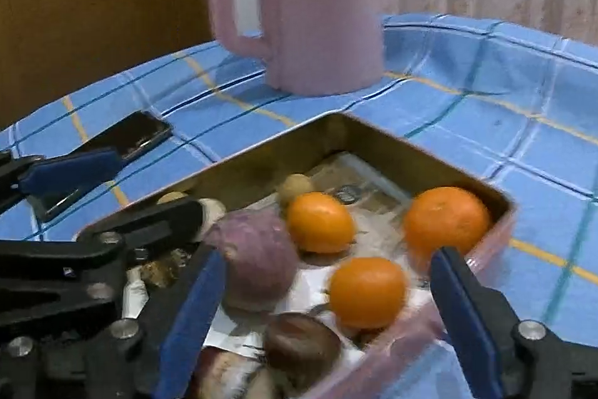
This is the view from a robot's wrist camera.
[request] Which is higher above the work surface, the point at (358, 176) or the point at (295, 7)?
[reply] The point at (295, 7) is higher.
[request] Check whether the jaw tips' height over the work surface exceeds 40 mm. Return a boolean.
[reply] true
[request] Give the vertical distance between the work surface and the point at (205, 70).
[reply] Its height is 18 mm.
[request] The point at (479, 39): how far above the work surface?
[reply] Its height is 46 mm.
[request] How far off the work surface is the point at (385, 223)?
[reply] Its height is 0 mm.
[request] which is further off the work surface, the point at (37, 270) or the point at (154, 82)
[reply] It's the point at (37, 270).
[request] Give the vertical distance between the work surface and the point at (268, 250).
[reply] It's 42 mm up.
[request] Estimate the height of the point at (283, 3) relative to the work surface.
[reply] Its height is 94 mm.
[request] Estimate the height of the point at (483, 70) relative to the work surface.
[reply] Its height is 21 mm.
